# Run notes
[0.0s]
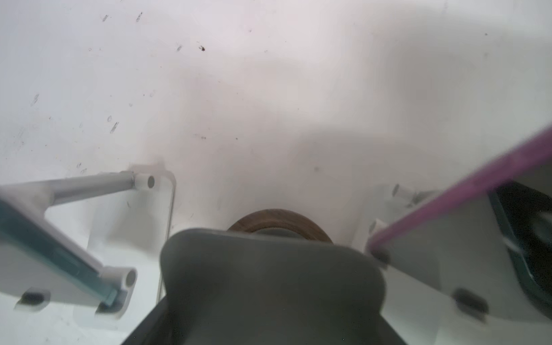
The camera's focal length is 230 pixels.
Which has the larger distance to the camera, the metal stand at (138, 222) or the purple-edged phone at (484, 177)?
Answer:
metal stand
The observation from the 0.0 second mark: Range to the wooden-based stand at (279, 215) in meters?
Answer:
0.160
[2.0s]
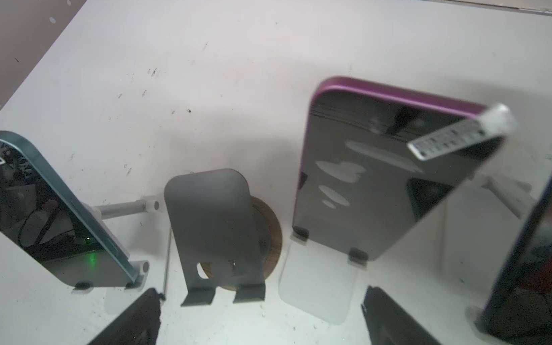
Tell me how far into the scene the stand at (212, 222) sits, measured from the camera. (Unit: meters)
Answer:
0.177
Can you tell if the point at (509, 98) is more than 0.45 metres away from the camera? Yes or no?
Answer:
No
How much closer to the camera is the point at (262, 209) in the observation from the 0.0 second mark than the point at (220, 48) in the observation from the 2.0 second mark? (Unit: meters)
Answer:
0.180
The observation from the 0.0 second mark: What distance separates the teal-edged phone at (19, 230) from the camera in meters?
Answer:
0.077
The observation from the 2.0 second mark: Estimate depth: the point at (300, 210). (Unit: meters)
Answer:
0.172
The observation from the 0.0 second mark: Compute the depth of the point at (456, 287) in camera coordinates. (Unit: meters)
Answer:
0.118
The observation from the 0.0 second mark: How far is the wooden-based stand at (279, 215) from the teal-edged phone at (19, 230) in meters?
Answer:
0.126
